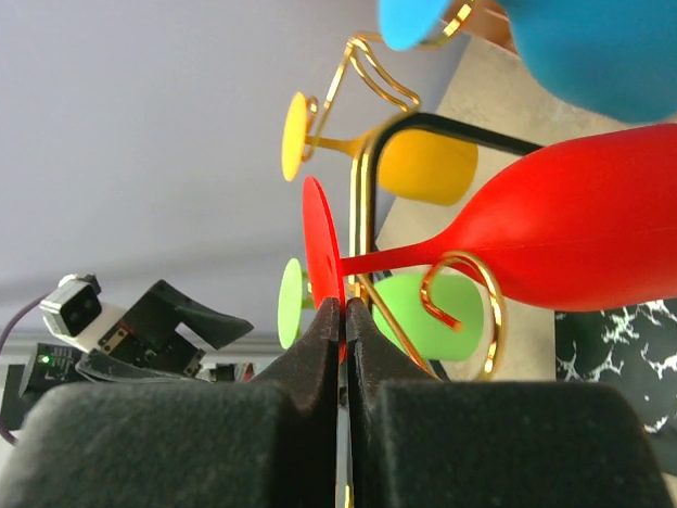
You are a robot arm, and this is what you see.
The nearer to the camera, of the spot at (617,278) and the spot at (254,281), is the spot at (617,278).
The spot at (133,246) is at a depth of 73.5cm.
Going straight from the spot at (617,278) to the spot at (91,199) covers 70.9cm.
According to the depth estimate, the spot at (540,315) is 46.2cm from the camera.
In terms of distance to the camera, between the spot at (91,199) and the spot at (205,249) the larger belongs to the spot at (205,249).
